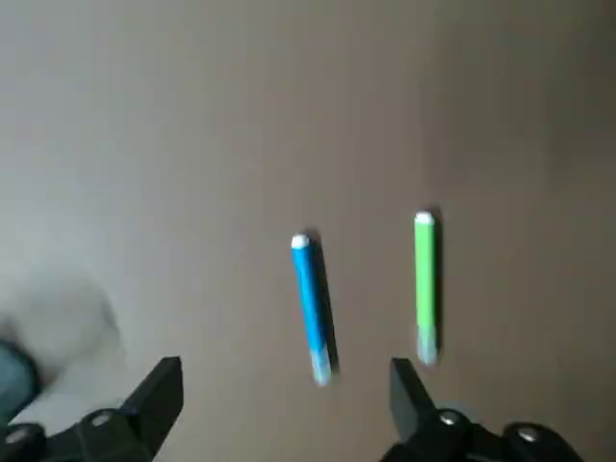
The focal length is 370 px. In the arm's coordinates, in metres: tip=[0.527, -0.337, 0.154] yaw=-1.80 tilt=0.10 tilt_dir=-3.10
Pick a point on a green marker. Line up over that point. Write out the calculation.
Green marker: at (424, 220)
Where the gripper would land: (294, 264)
Gap right in the picture ≈ 0.102 m
Gap up in the picture ≈ 0.034 m
Picture right, in the arm's axes = (cos(yaw), sin(yaw)) = (cos(-1.80), sin(-1.80)) = (-0.227, -0.974)
Picture up, in the arm's axes = (-sin(yaw), cos(yaw)) = (0.974, -0.227)
Move = gap right * picture right + gap up * picture up = 0.102 * (-0.227, -0.974) + 0.034 * (0.974, -0.227) = (0.010, -0.107) m
Goal = tip + move = (0.527, -0.337) + (0.010, -0.107) = (0.537, -0.444) m
Distance to move = sqrt(0.010^2 + (-0.107)^2) = 0.107 m
Lined up to begin with (within 0.02 m)? 0.107 >= 0.02, so no
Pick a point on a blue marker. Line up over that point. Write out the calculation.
Blue marker: at (302, 249)
Where the gripper would land: (294, 264)
Gap right in the picture ≈ 0.007 m
Gap up in the picture ≈ 0.012 m
Picture right, in the arm's axes = (cos(yaw), sin(yaw)) = (cos(-1.80), sin(-1.80)) = (-0.227, -0.974)
Picture up, in the arm's axes = (-sin(yaw), cos(yaw)) = (0.974, -0.227)
Move = gap right * picture right + gap up * picture up = 0.007 * (-0.227, -0.974) + 0.012 * (0.974, -0.227) = (0.010, -0.010) m
Goal = tip + move = (0.527, -0.337) + (0.010, -0.010) = (0.537, -0.347) m
Distance to move = sqrt(0.010^2 + (-0.010)^2) = 0.014 m
Lined up to begin with (within 0.02 m)? 0.014 < 0.02, so yes
